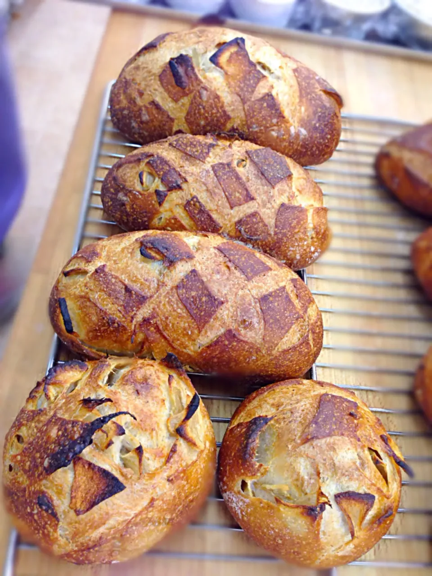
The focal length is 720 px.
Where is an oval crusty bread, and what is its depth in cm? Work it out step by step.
Pixel: (187, 304)
Opposite edges: (54, 285), (321, 325)
Apparent size = √((321 − 54)² + (325 − 285)²) = 270 px
Actual size ≈ 24.0 cm
Depth = focal length × actual size ÷ apparent size = 720 × 24.0 ÷ 270 = 64.0 cm
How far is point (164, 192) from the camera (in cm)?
69.9
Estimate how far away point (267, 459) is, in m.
0.582
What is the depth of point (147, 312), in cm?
63.0
